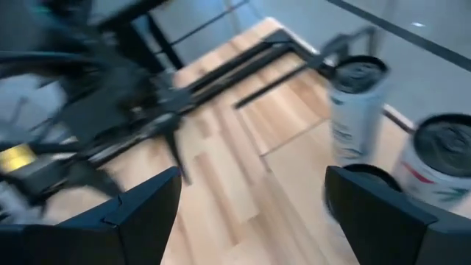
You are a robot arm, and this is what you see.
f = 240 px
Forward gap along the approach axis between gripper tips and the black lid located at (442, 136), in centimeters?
7.3 cm
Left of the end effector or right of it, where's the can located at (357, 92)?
right
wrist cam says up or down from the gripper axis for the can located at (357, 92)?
up
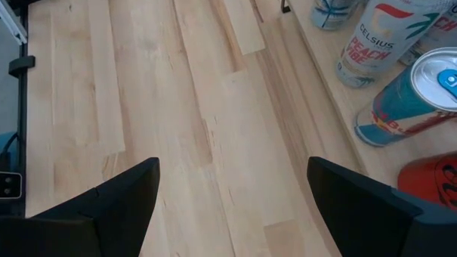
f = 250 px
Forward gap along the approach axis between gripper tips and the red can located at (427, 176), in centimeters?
9.9 cm
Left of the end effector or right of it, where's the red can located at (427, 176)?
right
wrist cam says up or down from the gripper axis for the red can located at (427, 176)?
down
